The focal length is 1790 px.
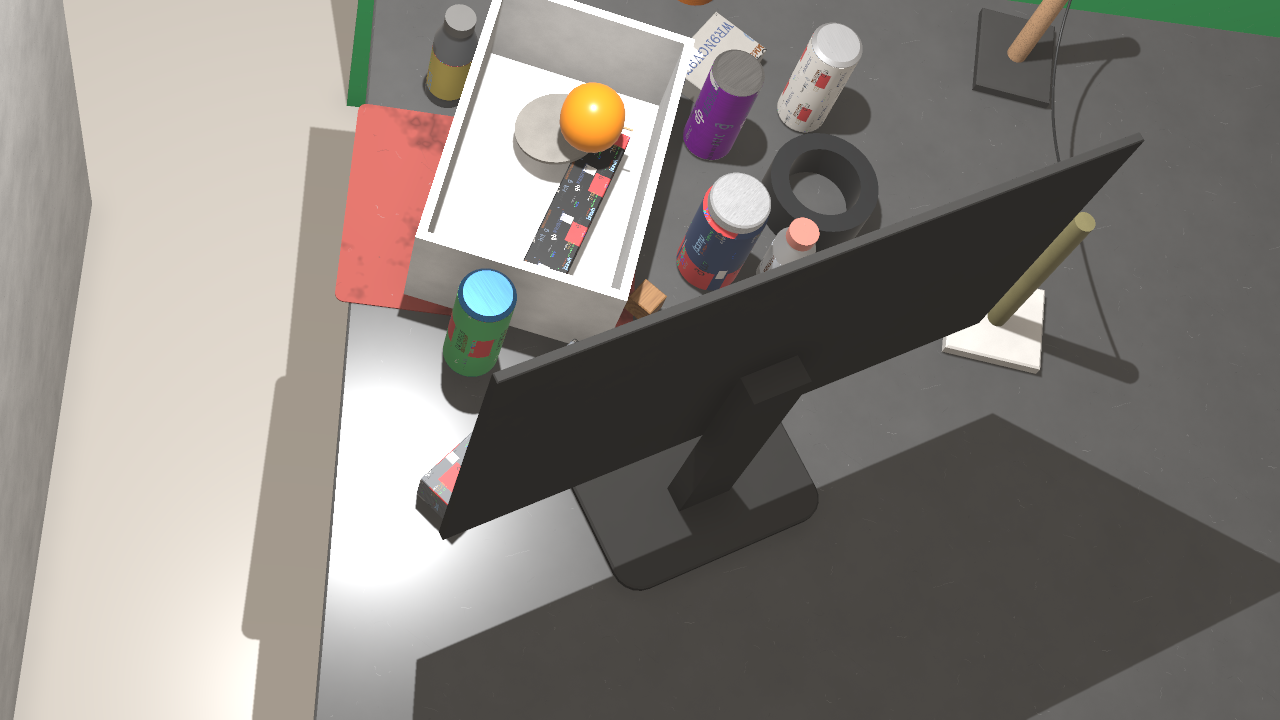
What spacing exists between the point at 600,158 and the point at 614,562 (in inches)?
16.10

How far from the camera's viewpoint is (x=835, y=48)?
1778 millimetres

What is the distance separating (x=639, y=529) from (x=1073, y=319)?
53.5 centimetres

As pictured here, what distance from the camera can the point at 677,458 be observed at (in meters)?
1.702

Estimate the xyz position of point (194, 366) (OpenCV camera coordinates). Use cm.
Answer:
(-60.6, 0.9, 243.7)

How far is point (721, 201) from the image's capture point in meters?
1.676

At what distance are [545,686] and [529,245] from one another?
17.26 inches

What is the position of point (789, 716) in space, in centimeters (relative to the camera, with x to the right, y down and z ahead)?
(13.6, 32.5, 163.4)

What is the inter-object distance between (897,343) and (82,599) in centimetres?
120.7

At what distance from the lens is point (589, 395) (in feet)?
4.266

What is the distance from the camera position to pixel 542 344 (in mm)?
1731

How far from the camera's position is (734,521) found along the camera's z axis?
5.540 ft

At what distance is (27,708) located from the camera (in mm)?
2216

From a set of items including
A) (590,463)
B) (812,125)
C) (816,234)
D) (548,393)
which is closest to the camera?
(548,393)

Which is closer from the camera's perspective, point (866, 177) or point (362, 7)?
point (866, 177)

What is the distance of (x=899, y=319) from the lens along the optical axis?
4.989 ft
